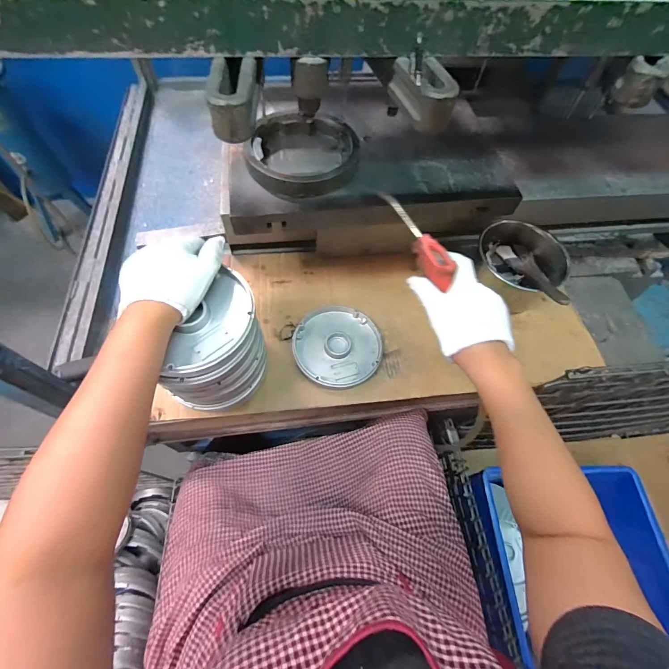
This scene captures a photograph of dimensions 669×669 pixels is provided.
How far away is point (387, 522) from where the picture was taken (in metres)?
0.53

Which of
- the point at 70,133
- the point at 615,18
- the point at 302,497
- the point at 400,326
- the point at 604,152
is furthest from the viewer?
the point at 70,133

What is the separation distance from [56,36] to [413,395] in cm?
52.1

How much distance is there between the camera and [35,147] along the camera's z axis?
1.34m

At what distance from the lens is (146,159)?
0.97 m

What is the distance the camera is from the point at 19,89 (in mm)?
1218

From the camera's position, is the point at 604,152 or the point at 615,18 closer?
the point at 615,18

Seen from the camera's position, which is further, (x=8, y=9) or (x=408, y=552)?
(x=408, y=552)

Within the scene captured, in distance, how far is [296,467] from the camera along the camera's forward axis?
70.9 centimetres

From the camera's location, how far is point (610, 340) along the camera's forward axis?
0.62m

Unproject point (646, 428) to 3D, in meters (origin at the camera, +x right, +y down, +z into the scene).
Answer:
(1.187, 0.358, 1.320)

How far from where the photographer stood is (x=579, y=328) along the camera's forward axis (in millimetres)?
625

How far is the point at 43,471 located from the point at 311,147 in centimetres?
51.6

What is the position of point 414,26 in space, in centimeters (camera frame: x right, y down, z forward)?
(5.7, -21.8, 24.6)

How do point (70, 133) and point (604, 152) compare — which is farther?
point (70, 133)

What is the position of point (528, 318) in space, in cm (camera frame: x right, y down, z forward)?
(34.5, -2.8, 61.7)

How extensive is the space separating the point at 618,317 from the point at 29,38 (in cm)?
86.5

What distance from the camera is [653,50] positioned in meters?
0.28

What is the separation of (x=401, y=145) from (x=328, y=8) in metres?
0.35

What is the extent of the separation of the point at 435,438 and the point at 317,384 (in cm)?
53.5

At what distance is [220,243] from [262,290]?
7.92 inches

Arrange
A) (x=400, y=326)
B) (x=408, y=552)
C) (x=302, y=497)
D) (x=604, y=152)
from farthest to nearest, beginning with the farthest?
(x=604, y=152) > (x=302, y=497) > (x=400, y=326) > (x=408, y=552)

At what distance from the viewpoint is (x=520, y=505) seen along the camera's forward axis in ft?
1.18
